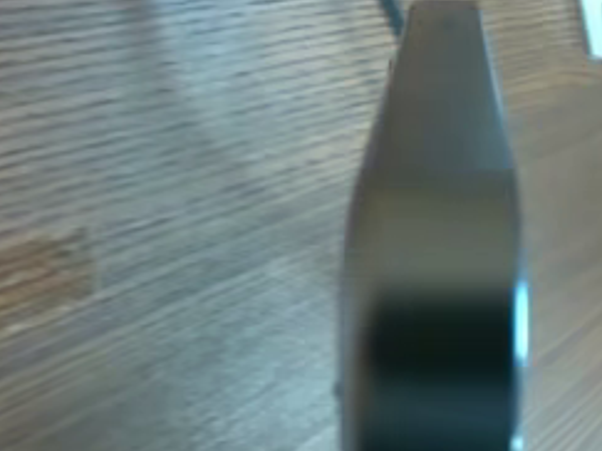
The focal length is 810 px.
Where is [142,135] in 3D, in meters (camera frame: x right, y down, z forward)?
(-0.036, -0.021, 0.199)

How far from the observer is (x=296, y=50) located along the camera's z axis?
8.98 inches

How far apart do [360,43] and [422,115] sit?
188 mm

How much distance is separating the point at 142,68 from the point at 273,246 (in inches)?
2.48

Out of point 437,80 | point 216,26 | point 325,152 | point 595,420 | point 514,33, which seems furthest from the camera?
point 595,420

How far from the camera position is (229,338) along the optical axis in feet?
0.74

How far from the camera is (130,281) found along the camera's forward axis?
0.20m

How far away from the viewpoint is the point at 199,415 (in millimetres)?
224

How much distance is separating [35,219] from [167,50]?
0.05m

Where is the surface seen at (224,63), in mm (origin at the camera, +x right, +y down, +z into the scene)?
(-18, -40, 212)

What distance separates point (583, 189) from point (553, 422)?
121 mm

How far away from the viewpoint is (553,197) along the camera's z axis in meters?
0.35

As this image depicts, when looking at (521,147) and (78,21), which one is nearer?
(78,21)

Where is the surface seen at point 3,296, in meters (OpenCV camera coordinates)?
(-0.062, 0.016, 0.181)

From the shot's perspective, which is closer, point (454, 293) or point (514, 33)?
point (454, 293)

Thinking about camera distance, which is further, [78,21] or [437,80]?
[78,21]

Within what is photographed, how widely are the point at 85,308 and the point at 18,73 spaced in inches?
2.11

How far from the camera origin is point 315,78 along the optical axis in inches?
9.25

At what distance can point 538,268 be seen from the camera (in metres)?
0.35

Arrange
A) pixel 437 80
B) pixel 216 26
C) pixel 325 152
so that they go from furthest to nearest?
pixel 325 152 > pixel 216 26 > pixel 437 80

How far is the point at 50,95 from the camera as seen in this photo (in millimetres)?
182

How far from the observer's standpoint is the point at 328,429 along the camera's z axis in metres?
0.26

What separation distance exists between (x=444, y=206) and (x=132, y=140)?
0.508ft
